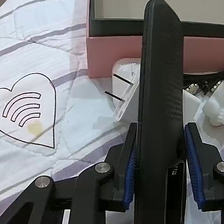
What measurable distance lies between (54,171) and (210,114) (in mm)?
120

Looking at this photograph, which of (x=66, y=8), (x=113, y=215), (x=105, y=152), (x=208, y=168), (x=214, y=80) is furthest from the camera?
(x=66, y=8)

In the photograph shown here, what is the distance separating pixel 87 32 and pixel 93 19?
0.047ft

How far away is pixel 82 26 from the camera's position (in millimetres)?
200

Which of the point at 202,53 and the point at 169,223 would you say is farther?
the point at 202,53

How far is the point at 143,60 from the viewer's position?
93 millimetres

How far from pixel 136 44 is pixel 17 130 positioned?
11.2 cm

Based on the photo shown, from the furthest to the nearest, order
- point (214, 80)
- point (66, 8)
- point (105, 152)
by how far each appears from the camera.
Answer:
point (66, 8), point (214, 80), point (105, 152)

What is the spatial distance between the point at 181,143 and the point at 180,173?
0.016m

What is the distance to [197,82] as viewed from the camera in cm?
16.6

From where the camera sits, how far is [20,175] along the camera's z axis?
128 mm

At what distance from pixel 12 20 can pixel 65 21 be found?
6.7cm

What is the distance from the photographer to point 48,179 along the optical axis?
0.078 meters

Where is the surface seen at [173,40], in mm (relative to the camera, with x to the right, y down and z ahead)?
(33, -39, 103)

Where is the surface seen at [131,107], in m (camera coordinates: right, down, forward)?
(0.013, -0.003, 0.134)

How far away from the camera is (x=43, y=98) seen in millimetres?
156

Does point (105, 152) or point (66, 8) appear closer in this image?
point (105, 152)

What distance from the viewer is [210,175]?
0.070 m

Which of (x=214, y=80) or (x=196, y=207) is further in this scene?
(x=214, y=80)

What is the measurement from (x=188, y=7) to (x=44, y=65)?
201 millimetres

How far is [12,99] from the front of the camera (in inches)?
6.02

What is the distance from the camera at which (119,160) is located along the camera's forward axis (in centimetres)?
8.8

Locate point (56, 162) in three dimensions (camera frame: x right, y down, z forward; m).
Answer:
(-0.040, 0.035, 0.135)
